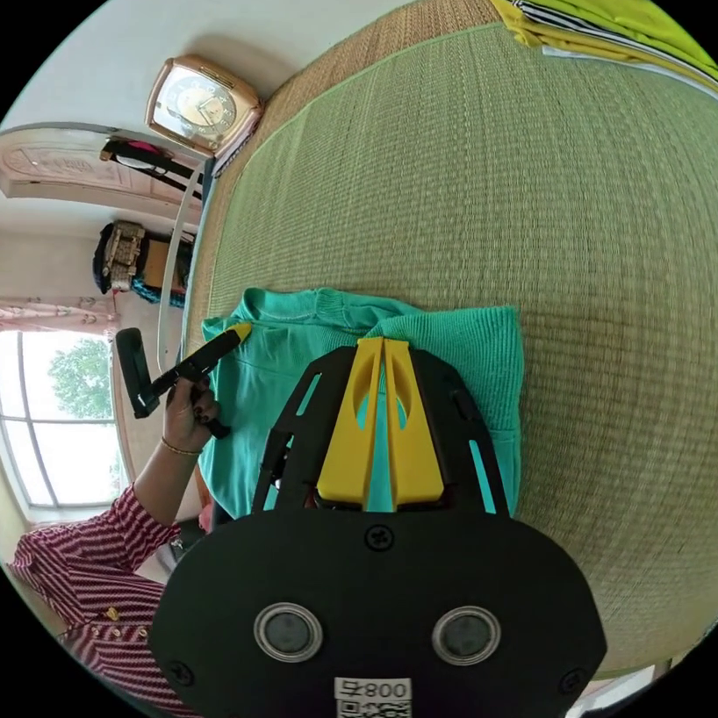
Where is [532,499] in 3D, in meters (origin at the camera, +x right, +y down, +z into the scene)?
(0.114, 0.096, 0.121)

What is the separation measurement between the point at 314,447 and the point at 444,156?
238mm

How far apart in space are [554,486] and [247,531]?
171 mm

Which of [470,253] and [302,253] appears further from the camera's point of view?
[302,253]

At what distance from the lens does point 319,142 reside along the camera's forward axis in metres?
0.274

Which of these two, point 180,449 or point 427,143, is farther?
point 180,449

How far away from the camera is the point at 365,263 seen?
0.220 metres

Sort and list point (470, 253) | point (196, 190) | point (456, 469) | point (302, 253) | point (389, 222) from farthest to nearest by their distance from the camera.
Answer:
point (196, 190)
point (302, 253)
point (389, 222)
point (470, 253)
point (456, 469)

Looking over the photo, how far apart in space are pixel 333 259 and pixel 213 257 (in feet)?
1.674

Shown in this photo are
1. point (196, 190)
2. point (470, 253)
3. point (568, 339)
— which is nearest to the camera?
point (568, 339)

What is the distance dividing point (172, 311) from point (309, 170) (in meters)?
2.583

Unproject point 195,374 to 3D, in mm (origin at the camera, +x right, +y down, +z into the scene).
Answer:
(-234, 23, 306)

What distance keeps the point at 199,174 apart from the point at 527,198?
1149 millimetres

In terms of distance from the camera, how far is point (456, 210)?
15.9 cm

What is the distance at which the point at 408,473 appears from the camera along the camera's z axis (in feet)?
0.213

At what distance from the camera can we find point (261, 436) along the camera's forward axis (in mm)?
320

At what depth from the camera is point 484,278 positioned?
14.9cm

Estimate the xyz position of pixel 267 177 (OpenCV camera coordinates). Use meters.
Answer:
(-0.185, -0.349, 0.379)

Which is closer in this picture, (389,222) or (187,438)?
(389,222)

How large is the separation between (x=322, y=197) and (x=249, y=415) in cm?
32.3

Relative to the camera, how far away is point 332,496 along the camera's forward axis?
0.202 ft

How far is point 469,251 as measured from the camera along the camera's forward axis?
0.155 metres

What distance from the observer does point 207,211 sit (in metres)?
0.688
